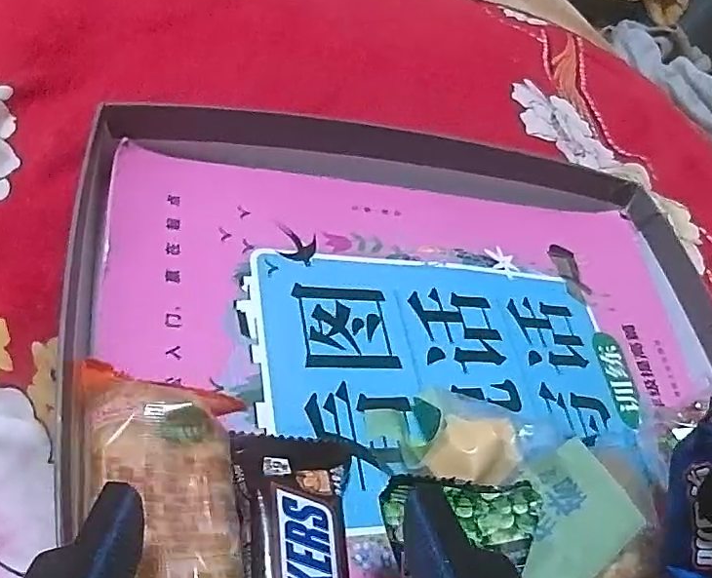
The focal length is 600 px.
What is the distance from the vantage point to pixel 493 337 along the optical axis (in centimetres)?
25.0

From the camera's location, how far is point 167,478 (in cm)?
14.3

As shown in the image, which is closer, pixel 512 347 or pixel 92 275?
pixel 92 275

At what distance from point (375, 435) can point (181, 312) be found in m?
0.08

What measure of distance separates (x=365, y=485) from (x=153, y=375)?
7.8 centimetres

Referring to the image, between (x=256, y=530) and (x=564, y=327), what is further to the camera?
(x=564, y=327)

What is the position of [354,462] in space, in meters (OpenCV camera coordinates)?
(0.000, 0.057, 0.193)

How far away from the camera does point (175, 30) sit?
0.33 metres

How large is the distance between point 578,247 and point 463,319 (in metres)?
0.11

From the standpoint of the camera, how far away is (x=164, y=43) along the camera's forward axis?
1.052 ft

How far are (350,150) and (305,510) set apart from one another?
0.17 metres

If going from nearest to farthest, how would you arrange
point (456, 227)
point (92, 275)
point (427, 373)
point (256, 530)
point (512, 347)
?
point (256, 530), point (92, 275), point (427, 373), point (512, 347), point (456, 227)

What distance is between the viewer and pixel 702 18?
4.760 feet

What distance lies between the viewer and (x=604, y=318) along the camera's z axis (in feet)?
0.94

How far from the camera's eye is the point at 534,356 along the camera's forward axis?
0.25m

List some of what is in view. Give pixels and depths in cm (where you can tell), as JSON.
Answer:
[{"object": "green patterned pouch", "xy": [487, 513], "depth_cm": 15.3}, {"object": "clear-wrapped oblong golden biscuit", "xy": [184, 532]}, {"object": "pale yellow-green wrapped sweet", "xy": [472, 449], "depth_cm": 17.4}, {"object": "shallow grey cardboard box lid", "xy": [87, 259], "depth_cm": 19.1}, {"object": "blue title panel", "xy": [408, 337], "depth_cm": 23.5}]

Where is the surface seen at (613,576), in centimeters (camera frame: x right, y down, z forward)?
(8.9, 9.2, 17.1)

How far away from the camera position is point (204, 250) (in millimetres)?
227
